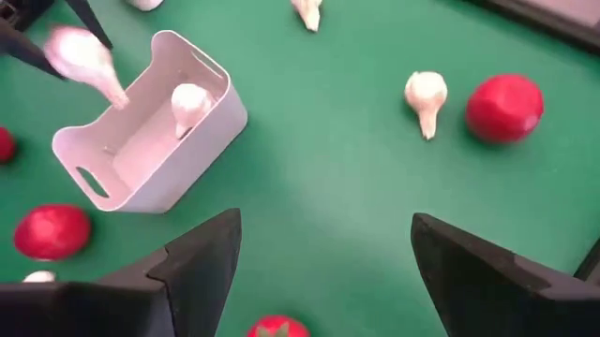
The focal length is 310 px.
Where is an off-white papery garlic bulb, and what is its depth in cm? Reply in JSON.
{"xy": [78, 55], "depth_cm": 22.5}
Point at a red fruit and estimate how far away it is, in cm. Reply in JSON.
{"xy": [504, 106], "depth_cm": 28.6}
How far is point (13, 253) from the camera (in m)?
0.41
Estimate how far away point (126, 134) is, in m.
0.41
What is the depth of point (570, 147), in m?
0.31
